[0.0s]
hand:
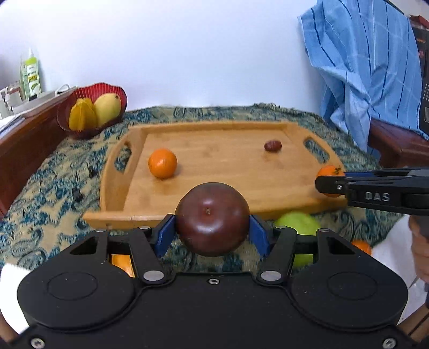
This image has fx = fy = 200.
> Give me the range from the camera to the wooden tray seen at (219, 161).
32.3 cm
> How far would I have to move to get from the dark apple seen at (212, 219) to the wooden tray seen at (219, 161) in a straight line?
19.5 cm
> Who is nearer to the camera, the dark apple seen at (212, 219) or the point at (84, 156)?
the dark apple seen at (212, 219)
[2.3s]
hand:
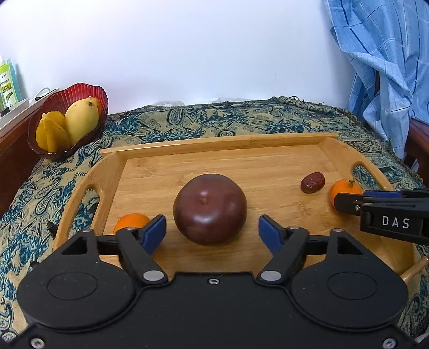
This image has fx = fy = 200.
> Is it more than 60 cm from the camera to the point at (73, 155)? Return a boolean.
false
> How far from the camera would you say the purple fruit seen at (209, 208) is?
15.3 cm
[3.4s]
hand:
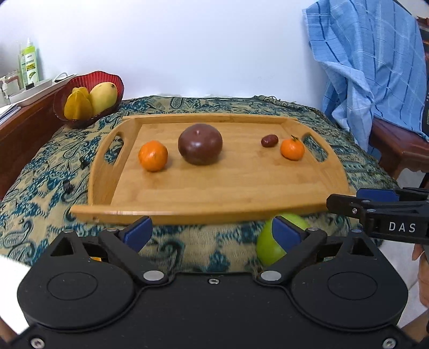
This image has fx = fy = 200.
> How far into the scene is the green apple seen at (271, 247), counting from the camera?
16.4 cm
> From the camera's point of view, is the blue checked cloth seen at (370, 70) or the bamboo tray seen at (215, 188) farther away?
the blue checked cloth
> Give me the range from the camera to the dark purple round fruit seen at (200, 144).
26.8 cm
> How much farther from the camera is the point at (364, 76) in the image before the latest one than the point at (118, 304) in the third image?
41.6 cm
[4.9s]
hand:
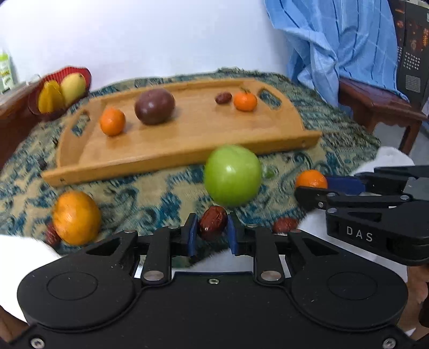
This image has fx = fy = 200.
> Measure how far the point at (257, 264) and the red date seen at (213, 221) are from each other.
6.9 cm
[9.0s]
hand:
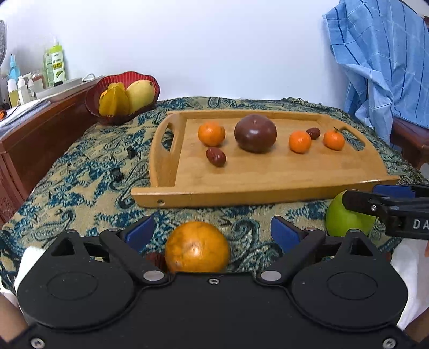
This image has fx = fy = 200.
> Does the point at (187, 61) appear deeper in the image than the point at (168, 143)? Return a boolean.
true
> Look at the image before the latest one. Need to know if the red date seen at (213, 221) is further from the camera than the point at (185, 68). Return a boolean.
false
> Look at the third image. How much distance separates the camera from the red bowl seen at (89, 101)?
39.7 cm
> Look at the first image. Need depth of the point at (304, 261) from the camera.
16.3 cm
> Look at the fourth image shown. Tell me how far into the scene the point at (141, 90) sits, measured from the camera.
38.6 cm
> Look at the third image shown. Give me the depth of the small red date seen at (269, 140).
32.9 cm
